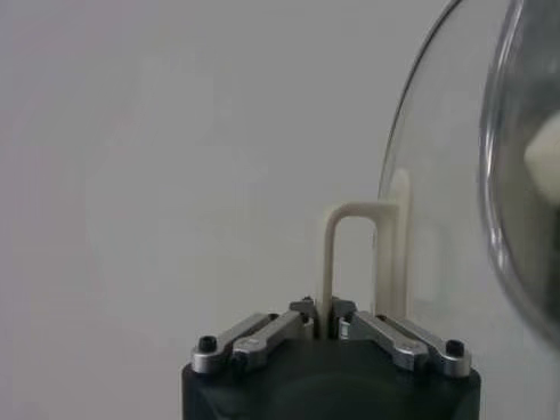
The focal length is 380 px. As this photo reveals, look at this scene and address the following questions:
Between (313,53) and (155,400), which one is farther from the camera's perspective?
(155,400)

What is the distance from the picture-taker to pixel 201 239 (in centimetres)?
52.3

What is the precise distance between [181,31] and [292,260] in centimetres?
34.1

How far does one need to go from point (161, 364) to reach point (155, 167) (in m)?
0.275

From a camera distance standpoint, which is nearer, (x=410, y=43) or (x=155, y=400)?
(x=410, y=43)

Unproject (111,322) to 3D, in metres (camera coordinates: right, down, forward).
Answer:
(-0.237, 0.158, 0.543)

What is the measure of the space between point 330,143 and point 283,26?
165 mm

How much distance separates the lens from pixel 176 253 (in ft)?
1.728

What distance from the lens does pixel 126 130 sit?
524 millimetres

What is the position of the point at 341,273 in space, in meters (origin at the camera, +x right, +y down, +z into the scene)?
(0.086, 0.088, 0.516)

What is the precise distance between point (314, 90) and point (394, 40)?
0.126 metres

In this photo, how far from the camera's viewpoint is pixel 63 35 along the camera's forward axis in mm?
539

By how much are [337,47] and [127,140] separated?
31.0 cm

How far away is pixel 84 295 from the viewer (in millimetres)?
551

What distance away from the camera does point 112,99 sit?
1.719 feet

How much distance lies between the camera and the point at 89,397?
556mm

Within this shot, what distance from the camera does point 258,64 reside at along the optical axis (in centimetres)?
50.4

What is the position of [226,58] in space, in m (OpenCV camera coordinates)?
(-0.071, -0.201, 0.507)

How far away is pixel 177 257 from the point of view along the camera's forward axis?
52.7cm

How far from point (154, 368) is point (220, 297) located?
5.48 inches
